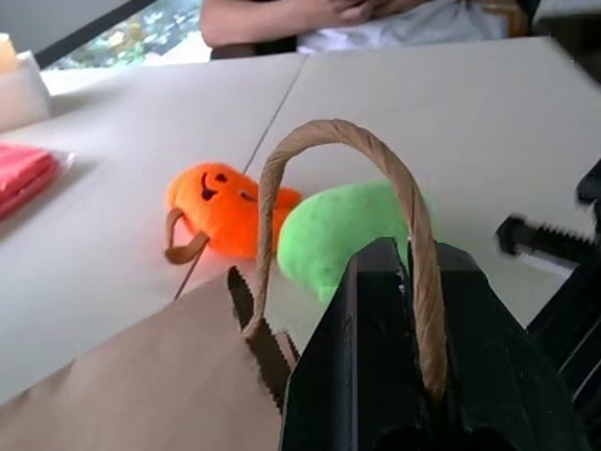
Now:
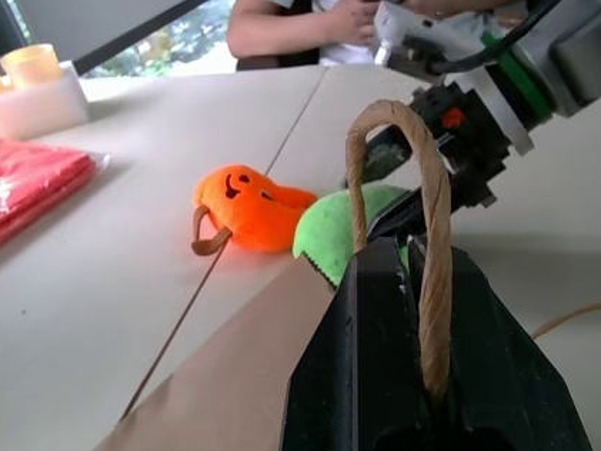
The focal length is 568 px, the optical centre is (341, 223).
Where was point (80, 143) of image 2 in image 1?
[41, 140]
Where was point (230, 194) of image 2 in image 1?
[206, 195]
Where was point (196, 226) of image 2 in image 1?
[169, 231]
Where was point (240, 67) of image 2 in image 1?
[214, 57]
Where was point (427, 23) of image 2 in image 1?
moved
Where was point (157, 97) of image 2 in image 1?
[125, 89]
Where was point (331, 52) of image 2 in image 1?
[309, 39]
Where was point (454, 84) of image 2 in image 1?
moved
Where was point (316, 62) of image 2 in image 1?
[293, 49]
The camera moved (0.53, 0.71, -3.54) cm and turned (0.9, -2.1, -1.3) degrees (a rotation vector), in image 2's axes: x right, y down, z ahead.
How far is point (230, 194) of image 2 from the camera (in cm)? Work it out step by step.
In image 1: (206, 195)
Lens distortion: small
With the camera's turn undone = (206, 195) rotated by (-0.9, 2.1, 1.3) degrees = (228, 201)
Disparity in y = 201 - 194 = 7 px, too small to triangulate
Depth ≈ 40.0 cm
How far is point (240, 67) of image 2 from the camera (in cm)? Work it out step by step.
In image 1: (214, 57)
Lens distortion: small
With the camera's turn undone = (214, 57) rotated by (-0.9, 2.1, 1.3) degrees = (240, 65)
Disparity in y = 65 - 67 = -2 px, too small to triangulate
Depth ≈ 104.2 cm
